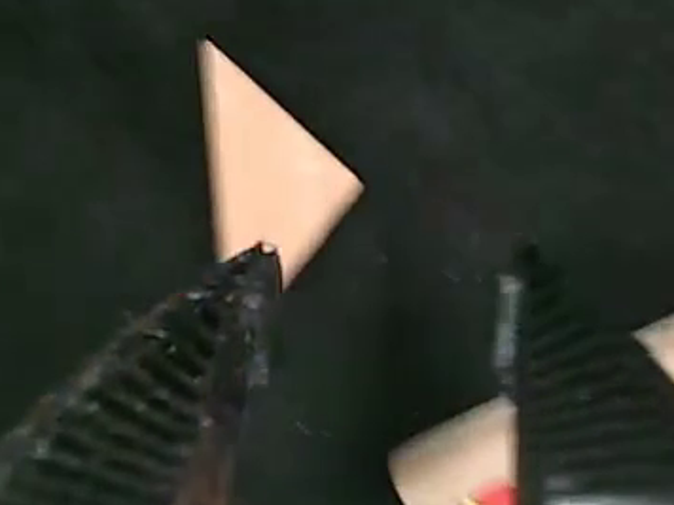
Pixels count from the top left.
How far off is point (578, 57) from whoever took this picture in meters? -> 0.145 m
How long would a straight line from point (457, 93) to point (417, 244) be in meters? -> 0.029 m
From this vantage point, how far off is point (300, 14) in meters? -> 0.145 m
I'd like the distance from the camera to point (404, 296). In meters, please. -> 0.159 m
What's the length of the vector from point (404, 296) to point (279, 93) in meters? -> 0.044 m
